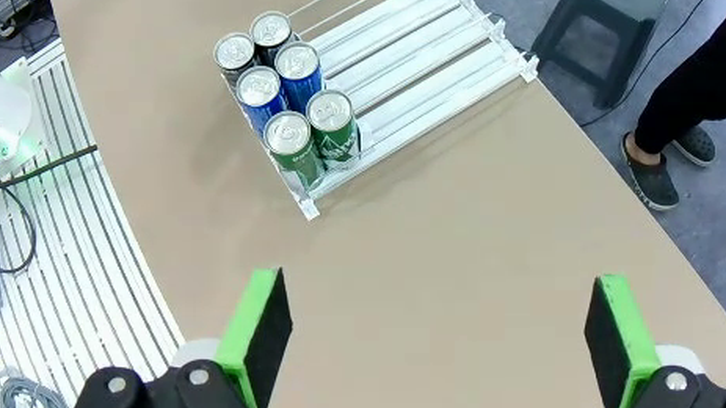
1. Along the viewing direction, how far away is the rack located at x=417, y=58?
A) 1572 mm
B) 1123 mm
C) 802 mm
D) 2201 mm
C)
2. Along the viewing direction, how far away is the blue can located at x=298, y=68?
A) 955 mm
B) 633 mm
B)
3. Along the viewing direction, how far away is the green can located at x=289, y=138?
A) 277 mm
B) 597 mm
B)
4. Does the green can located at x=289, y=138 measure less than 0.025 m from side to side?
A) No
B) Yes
A)
